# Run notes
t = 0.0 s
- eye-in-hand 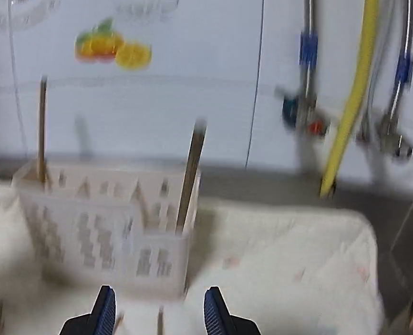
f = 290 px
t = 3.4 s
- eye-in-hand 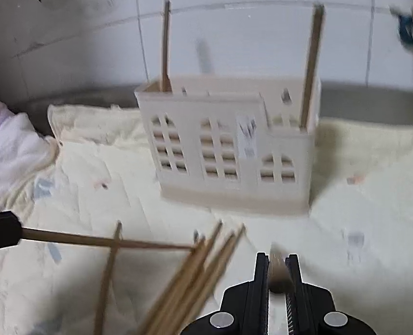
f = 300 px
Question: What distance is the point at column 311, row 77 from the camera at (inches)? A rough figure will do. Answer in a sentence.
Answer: The depth of the point at column 311, row 77 is 9in.

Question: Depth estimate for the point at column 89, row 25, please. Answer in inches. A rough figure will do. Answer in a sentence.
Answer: From the look of it, the point at column 89, row 25 is 17in from the camera.

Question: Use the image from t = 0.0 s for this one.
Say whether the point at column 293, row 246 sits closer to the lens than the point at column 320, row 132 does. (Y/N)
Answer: N

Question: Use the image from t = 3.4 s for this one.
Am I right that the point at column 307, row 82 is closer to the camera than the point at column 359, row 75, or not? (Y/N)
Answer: Y

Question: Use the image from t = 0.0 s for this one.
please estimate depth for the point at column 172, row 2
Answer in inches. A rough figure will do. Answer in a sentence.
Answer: The point at column 172, row 2 is at a depth of 13in.

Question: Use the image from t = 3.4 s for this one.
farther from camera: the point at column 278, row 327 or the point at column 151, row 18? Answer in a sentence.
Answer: Of the point at column 278, row 327 and the point at column 151, row 18, the camera is farther from the point at column 151, row 18.

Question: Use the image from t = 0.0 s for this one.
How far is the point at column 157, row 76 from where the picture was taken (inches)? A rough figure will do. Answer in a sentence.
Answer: Measured from the camera, the point at column 157, row 76 is 14in away.

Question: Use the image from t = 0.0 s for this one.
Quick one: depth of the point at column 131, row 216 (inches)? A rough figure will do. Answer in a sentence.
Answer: Measured from the camera, the point at column 131, row 216 is 10in away.

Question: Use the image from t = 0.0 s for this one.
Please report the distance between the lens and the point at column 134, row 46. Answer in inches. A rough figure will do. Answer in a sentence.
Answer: The range from the camera to the point at column 134, row 46 is 13in.

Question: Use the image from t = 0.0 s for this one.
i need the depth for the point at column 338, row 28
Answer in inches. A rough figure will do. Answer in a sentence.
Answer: Along the camera's viewing axis, the point at column 338, row 28 is 13in out.

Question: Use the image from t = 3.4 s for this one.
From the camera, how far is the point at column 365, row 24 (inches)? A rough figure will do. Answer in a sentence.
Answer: From the lens, the point at column 365, row 24 is about 12in away.

